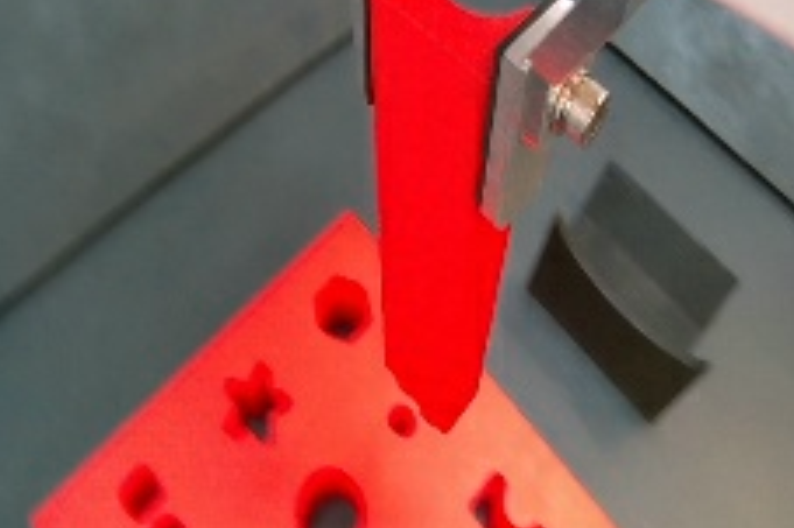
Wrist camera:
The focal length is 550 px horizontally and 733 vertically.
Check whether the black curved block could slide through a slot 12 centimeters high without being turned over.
yes

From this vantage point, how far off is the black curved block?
That's 43.8 centimeters.

